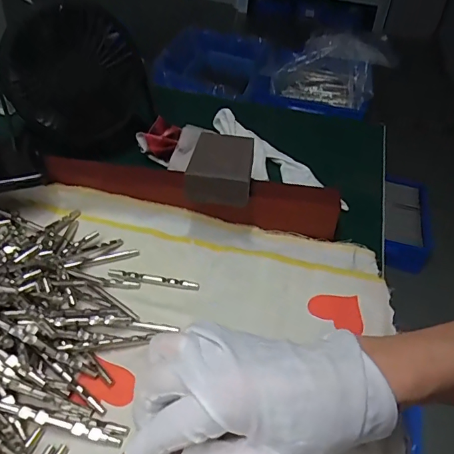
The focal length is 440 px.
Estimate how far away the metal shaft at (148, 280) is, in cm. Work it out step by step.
Endpoints: (108, 272), (199, 286)
True span ~ 6.9 cm
Apparent span = sqrt((199 - 108)**2 + (286 - 272)**2) = 92 px
Depth = focal length * true span / apparent span = 440 * 6.9 / 92 = 33.0 cm
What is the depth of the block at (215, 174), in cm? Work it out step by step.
Endpoints: (223, 134), (214, 203)
True span ~ 5.7 cm
Apparent span = sqrt((223 - 214)**2 + (203 - 134)**2) = 70 px
Depth = focal length * true span / apparent span = 440 * 5.7 / 70 = 35.8 cm
